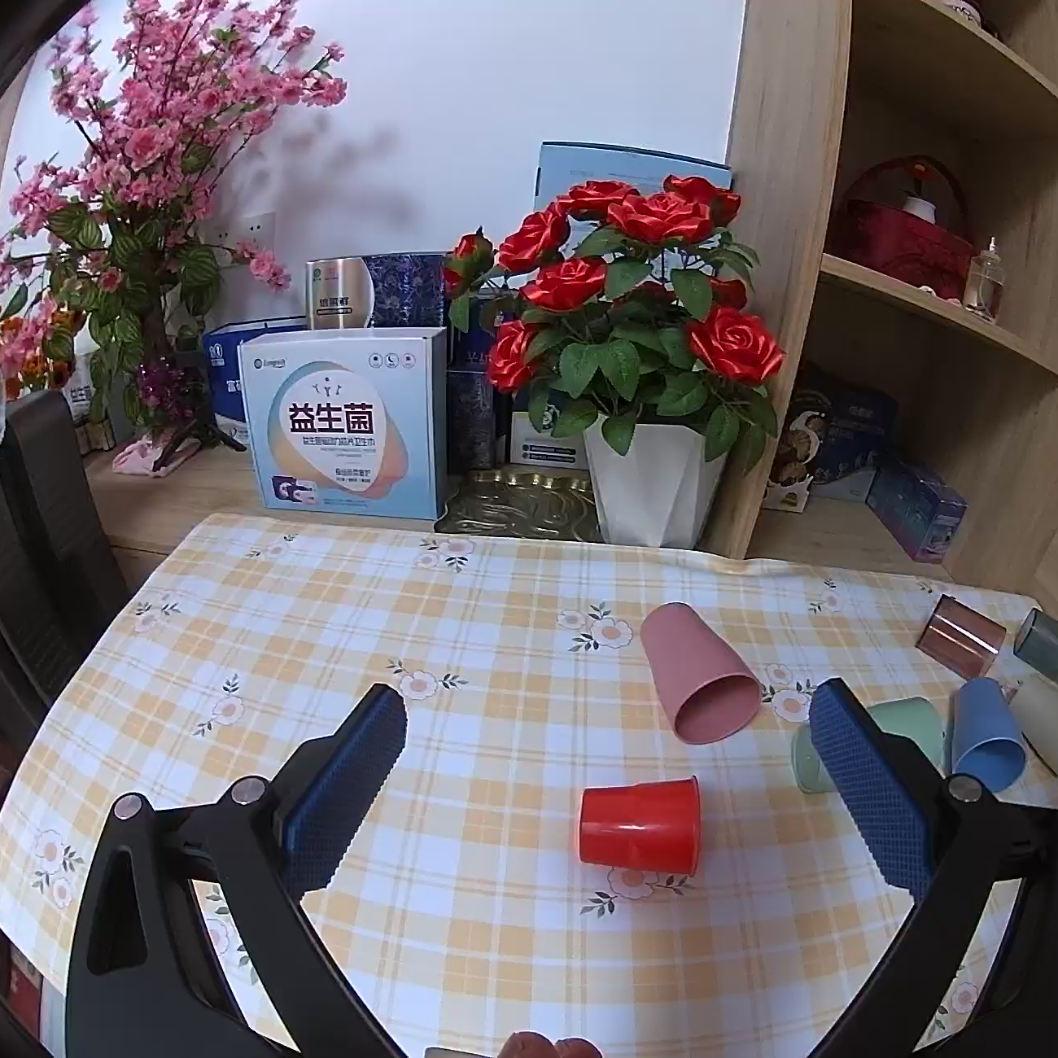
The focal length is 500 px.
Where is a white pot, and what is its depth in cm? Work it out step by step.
Location: (653, 489)
Endpoints: (591, 481), (716, 488)
Apparent span = √((716 − 591)² + (488 − 481)²) = 125 px
Real span ≈ 13.5 cm
Depth = focal length × real span ÷ apparent span = 500 × 13.5 ÷ 125 = 54.0 cm
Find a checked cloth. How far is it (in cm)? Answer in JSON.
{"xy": [299, 644], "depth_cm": 37.4}
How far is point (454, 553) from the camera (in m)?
0.519
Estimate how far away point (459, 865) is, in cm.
24.9
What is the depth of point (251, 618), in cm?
38.4
